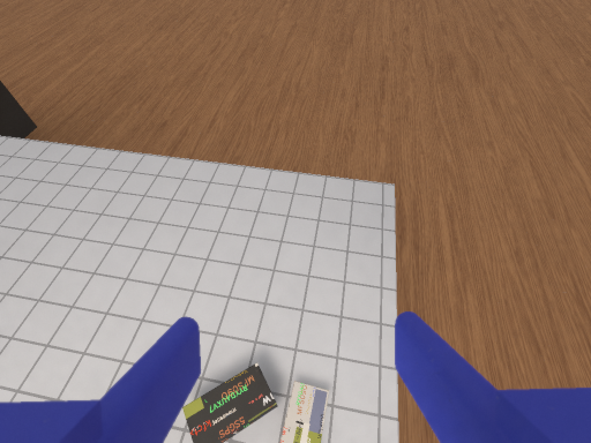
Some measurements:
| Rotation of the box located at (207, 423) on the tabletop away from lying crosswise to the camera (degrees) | 30 |
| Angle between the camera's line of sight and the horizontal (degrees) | 53 |
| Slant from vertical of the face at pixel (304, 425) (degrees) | 90 |
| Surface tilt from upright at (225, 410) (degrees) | 90 |
